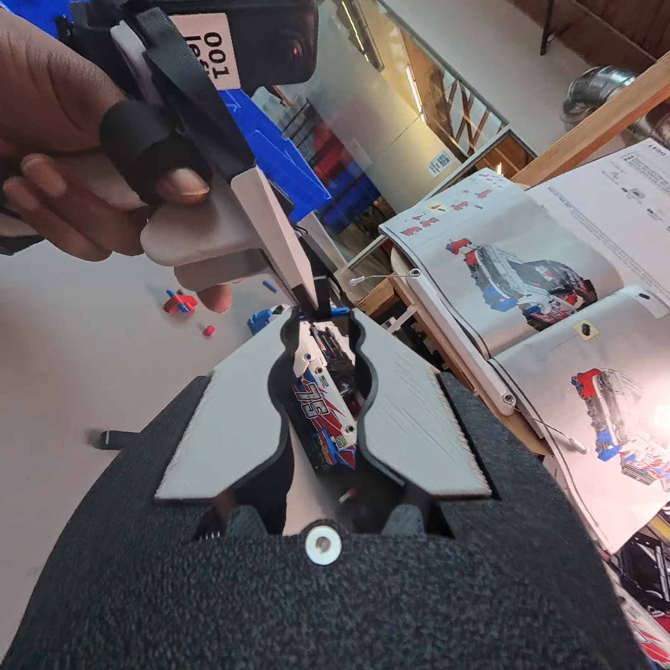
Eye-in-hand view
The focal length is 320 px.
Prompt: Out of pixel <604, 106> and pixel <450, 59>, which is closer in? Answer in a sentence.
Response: Between pixel <604, 106> and pixel <450, 59>, the one more in the foreground is pixel <604, 106>.

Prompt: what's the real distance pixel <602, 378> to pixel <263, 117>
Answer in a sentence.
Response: distance from pixel <602, 378> to pixel <263, 117> is roughly 31.2 in

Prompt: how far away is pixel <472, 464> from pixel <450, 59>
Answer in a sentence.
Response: The 3D distance between pixel <450, 59> and pixel <472, 464> comes to 206.7 in.

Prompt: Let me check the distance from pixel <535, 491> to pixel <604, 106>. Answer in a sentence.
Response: Pixel <535, 491> and pixel <604, 106> are 123.9 in apart.

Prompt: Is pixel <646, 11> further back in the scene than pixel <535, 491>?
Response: yep

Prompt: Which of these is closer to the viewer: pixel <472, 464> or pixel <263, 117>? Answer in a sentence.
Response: Weighing pixel <472, 464> against pixel <263, 117> for camera distance, the nearer is pixel <472, 464>.

